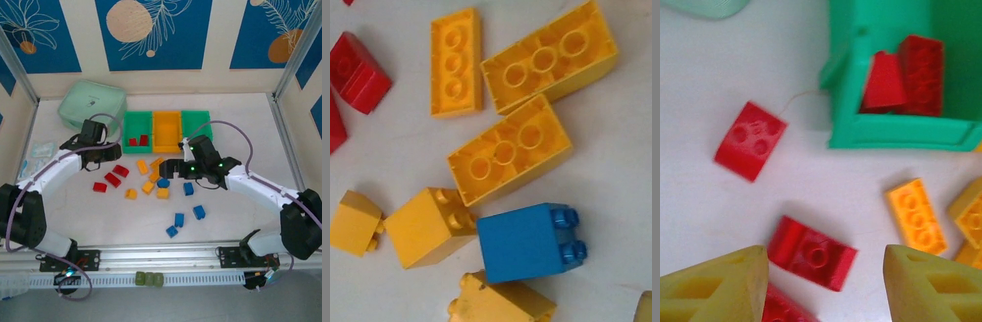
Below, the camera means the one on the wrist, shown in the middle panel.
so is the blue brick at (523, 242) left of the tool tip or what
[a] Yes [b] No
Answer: b
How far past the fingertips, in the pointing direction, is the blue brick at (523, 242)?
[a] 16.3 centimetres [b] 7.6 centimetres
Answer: b
